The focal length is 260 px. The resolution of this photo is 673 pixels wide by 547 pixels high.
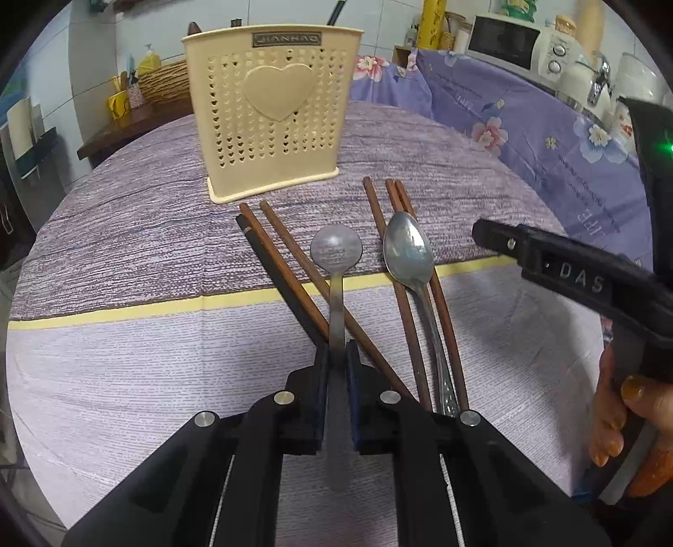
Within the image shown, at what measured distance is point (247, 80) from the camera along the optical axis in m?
0.137

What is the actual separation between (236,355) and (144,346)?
0.066m

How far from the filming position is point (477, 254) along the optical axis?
0.204m

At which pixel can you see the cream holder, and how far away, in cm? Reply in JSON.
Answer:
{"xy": [269, 113], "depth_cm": 16.8}

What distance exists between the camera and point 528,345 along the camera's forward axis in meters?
0.149

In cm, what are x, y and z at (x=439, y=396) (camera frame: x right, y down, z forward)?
(5.8, 6.5, 12.8)

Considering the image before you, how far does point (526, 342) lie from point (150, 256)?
30.0 cm

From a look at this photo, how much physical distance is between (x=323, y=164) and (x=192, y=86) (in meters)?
0.148

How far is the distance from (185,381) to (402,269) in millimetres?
151

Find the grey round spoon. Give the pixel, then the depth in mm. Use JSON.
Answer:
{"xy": [336, 252], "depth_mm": 179}

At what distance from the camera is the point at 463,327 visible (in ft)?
0.517

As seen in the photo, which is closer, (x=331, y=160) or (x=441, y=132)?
(x=331, y=160)

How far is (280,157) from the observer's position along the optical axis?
0.686ft

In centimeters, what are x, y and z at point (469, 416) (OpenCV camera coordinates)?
(4.0, 4.0, 6.3)

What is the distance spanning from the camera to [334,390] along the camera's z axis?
0.408ft

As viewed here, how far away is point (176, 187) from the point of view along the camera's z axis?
225mm

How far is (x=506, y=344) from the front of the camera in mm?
150

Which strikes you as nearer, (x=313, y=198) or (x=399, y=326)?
(x=399, y=326)

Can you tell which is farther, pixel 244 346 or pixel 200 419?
pixel 244 346
